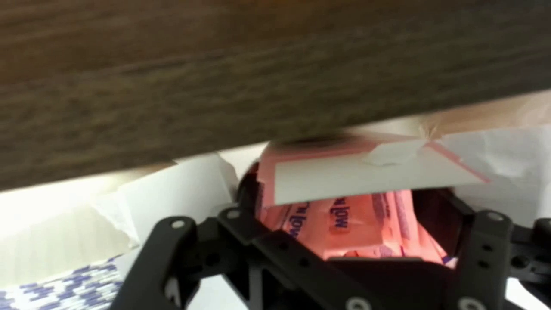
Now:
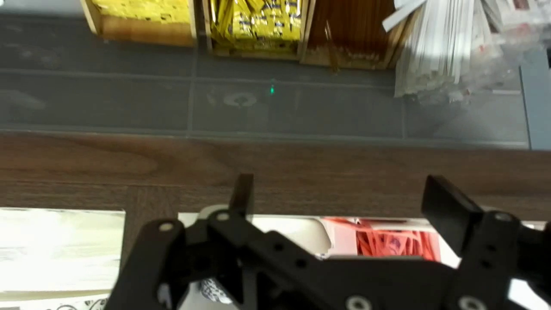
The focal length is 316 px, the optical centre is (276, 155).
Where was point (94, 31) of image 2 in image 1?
out of view
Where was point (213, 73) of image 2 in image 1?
out of view
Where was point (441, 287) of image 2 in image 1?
on the gripper
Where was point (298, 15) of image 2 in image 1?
out of view
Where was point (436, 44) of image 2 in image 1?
out of view
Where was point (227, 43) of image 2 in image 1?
out of view
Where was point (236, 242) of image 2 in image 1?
on the gripper
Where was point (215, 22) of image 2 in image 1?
out of view
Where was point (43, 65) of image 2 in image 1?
out of view
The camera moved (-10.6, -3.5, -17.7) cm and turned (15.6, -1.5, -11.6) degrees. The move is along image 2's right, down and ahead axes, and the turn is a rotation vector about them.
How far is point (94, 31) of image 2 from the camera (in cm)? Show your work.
In image 1: out of view, so can't triangulate
Depth by eye ~ 50.7 cm
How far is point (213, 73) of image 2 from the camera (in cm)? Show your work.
In image 1: out of view, so can't triangulate
Depth by eye ~ 60.0 cm
